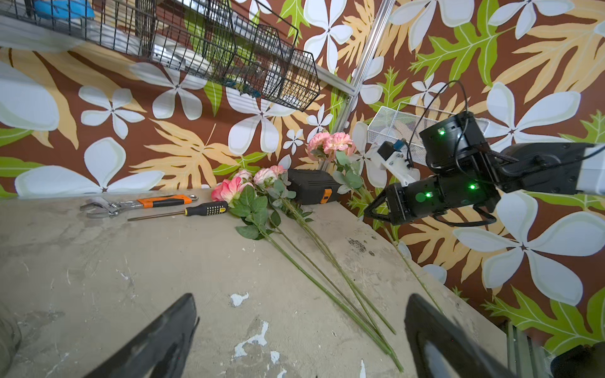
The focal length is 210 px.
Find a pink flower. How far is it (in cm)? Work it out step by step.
Pixel: (265, 175)
Edge pixels: (254, 177), (277, 175)
Size in pixels = √((277 - 254)² + (177 - 175)²) = 23 px
True size ≈ 6.9 cm
Distance = focal length · true size / size in pixels = 210 · 6.9 / 23 = 63.0 cm
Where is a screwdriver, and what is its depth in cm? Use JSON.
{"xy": [211, 208], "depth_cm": 48.9}
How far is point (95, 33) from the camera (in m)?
0.269
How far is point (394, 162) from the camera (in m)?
0.402
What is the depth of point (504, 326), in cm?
56.8
